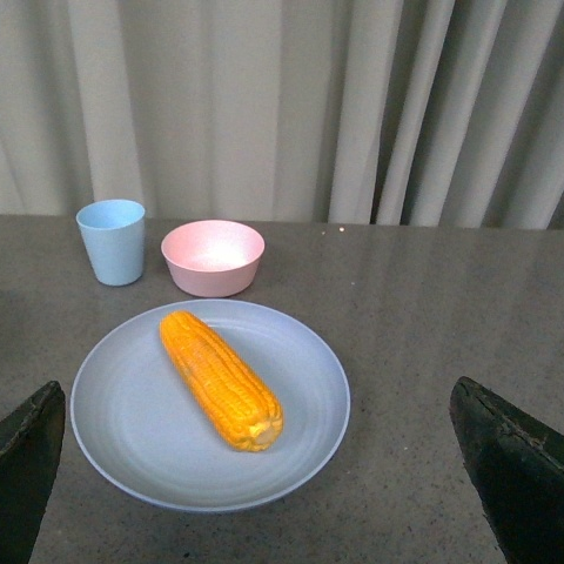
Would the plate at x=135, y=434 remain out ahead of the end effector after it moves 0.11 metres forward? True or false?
true
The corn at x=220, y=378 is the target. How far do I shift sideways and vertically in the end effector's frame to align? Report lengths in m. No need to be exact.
The gripper should go 0.01 metres to the left and 0.17 metres down.
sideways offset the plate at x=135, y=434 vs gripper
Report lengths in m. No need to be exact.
From here, 0.07 metres to the left.
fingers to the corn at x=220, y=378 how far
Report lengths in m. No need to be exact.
My estimate: 0.27 metres.
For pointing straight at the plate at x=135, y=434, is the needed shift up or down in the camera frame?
Go down.
